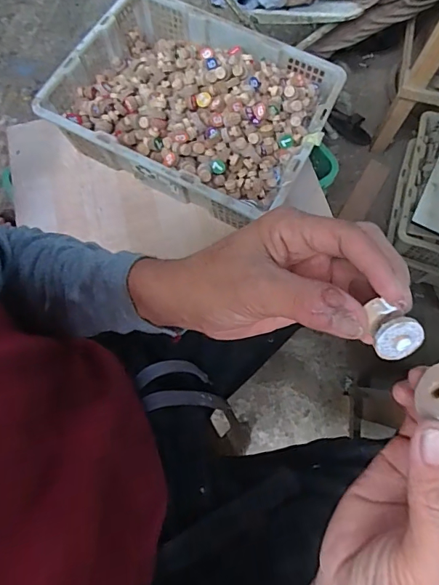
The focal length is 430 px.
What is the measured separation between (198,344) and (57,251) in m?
0.23

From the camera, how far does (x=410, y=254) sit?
0.94 m

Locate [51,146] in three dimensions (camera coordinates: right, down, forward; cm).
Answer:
(-34.7, -31.8, 86.6)

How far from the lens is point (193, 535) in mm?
437

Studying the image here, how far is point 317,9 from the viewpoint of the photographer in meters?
0.81

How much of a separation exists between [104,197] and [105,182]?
0.110ft

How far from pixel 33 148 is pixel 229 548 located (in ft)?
2.60

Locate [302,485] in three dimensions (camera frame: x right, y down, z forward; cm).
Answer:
(7.9, 16.5, 42.8)

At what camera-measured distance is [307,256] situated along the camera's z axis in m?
0.24

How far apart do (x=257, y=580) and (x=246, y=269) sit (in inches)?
12.14

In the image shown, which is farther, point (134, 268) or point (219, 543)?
point (219, 543)

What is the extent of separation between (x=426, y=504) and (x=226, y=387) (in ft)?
1.40

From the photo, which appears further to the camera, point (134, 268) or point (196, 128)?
point (196, 128)

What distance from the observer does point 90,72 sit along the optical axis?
0.81 metres

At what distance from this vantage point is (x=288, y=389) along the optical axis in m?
1.09

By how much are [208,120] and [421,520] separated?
665 millimetres

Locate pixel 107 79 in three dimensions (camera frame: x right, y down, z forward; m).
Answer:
(-0.223, -0.439, 0.802)

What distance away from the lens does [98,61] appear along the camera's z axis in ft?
2.62

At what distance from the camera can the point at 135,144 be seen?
0.75m

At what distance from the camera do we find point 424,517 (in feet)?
0.60

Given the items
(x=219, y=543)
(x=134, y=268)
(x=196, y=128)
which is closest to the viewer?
(x=134, y=268)

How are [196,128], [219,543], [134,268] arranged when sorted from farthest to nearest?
[196,128], [219,543], [134,268]
